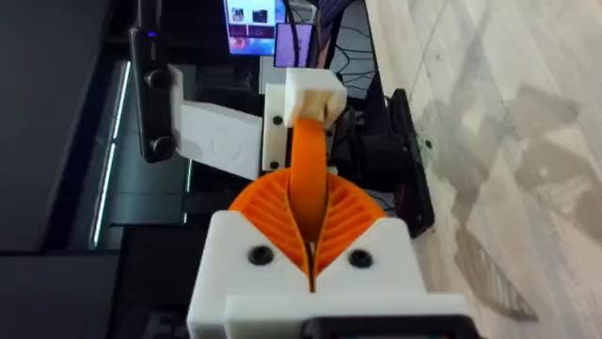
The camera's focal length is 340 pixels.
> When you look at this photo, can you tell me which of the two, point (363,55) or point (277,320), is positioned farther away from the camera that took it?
Point (363,55).
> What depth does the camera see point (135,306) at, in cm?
Approximately 158 centimeters.
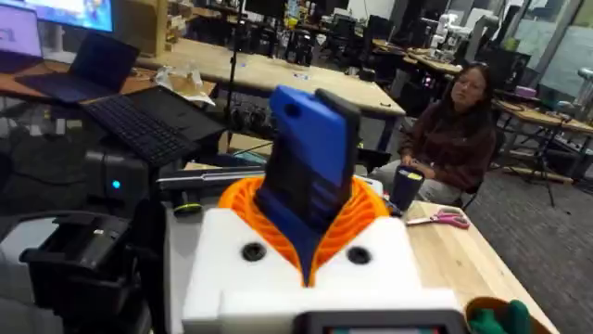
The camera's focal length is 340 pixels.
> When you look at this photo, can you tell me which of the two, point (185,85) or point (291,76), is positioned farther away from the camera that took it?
Point (291,76).
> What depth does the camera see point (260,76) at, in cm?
Approximately 179 centimeters.
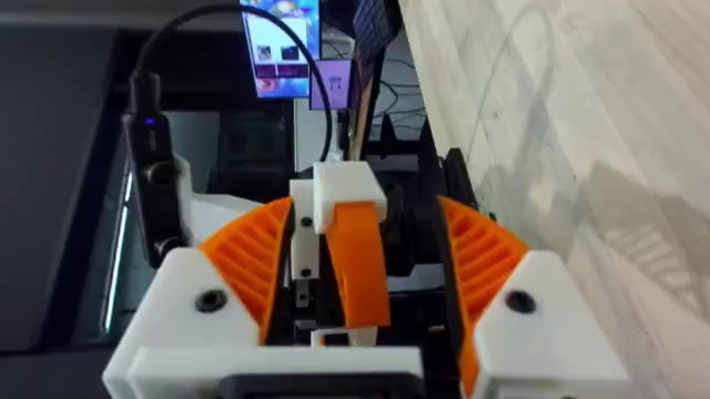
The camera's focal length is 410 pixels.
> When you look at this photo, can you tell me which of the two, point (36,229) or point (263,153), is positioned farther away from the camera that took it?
Point (263,153).
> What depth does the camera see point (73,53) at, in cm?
Approximately 251 centimeters.
